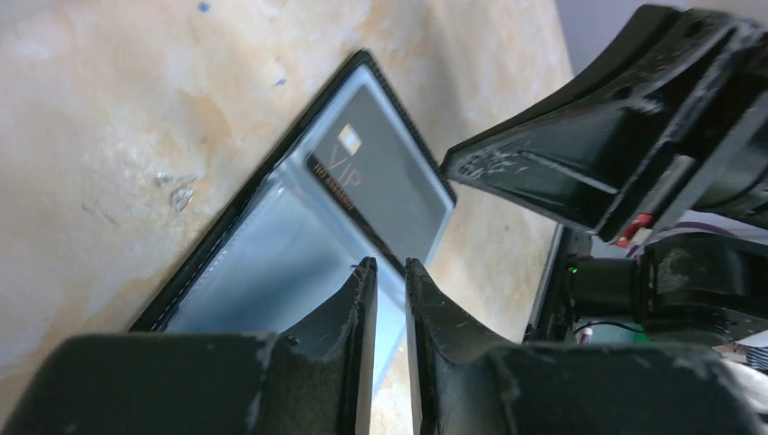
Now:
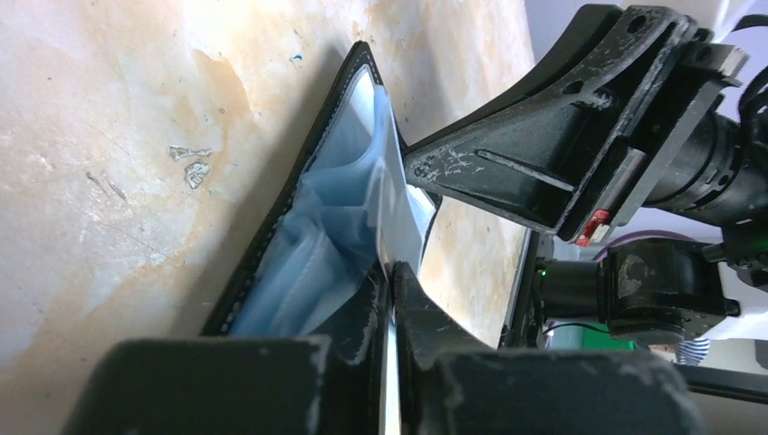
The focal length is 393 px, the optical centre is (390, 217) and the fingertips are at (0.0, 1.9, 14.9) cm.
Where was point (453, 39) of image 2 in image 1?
[460, 40]
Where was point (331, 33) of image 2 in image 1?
[317, 54]
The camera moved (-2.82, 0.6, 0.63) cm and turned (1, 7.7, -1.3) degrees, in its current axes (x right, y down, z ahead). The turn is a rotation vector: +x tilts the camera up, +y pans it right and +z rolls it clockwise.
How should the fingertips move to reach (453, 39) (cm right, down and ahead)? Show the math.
Match in image 1: (460, 40)
Lens distortion: small
Without the rotation = (460, 40) rotated by (-1, -7.7, 1.3) degrees = (410, 52)
Disparity in x = 410 − 453 = -43 px
Pixels from centre = 410 − 390 = 20 px
Depth = (focal length × move right − pixels from centre × move ahead) ÷ disparity = (393 × (-2.82) − 20 × 0.63) ÷ (-43) = (-1108.26 − 12.6) ÷ (-43) = -1120.86 ÷ (-43) = 26.1 cm
Right of the camera = (x − centre x) × depth ÷ focal length = (453 − 390) × 26.1 ÷ 393 = 4.2 cm
Down from the camera = (y − centre y) × depth ÷ focal length = (39 − 217) × 26.1 ÷ 393 = -11.8 cm
Offset = (right, down, depth) − fingertips = (4.2, -11.8, 26.1) − (0.0, 1.9, 14.9) = (4.2, -13.7, 11.2) cm
Between the fingers? no
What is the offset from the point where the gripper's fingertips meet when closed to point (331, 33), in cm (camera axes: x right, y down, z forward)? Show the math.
Match in image 1: (317, 54)
Lens distortion: small
Without the rotation = (317, 54) rotated by (-1, -7.7, 1.3) degrees = (265, 54)
Disparity in x = 265 − 331 = -66 px
Pixels from centre = 265 − 390 = -125 px
Depth = (focal length × move right − pixels from centre × move ahead) ÷ disparity = (393 × (-2.82) − (-125) × 0.63) ÷ (-66) = (-1108.26 − (-78.75)) ÷ (-66) = -1029.51 ÷ (-66) = 15.6 cm
Right of the camera = (x − centre x) × depth ÷ focal length = (331 − 390) × 15.6 ÷ 393 = -2.3 cm
Down from the camera = (y − centre y) × depth ÷ focal length = (33 − 217) × 15.6 ÷ 393 = -7.3 cm
Offset = (right, down, depth) − fingertips = (-2.3, -7.3, 15.6) − (0.0, 1.9, 14.9) = (-2.3, -9.2, 0.7) cm
Between the fingers? no
